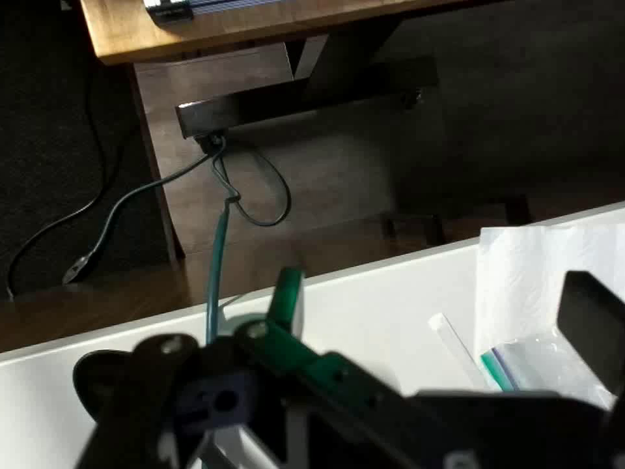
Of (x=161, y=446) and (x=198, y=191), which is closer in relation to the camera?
(x=161, y=446)

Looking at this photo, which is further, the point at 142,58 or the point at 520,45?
the point at 520,45

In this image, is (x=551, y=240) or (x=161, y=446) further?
(x=551, y=240)

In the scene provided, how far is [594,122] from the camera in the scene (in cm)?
138.6

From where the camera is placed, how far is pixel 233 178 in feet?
4.150

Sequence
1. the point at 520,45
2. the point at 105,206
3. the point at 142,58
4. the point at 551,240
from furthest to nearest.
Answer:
the point at 520,45 → the point at 105,206 → the point at 142,58 → the point at 551,240

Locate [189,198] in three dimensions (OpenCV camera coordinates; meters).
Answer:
(-0.314, -0.093, 1.249)

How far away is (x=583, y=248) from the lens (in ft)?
1.346

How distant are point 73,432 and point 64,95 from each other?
1.033 metres

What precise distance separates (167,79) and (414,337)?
1.044m

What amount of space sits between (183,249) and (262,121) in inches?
15.35

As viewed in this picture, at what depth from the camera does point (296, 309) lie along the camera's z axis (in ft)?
0.435

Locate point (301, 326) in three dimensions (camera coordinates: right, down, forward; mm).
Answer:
(-3, 29, 150)

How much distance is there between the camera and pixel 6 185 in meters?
1.192

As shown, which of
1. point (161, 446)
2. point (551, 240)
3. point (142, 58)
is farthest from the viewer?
point (142, 58)

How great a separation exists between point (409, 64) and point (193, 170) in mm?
617

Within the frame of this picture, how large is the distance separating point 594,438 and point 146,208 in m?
1.247

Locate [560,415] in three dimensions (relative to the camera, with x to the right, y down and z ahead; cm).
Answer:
(4.7, 3.4, 8.8)

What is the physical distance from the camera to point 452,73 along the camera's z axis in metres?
1.323

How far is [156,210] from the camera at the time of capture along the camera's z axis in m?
1.236

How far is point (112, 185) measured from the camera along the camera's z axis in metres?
1.218

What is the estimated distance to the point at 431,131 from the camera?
1.325 metres

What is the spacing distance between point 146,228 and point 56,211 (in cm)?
21.1
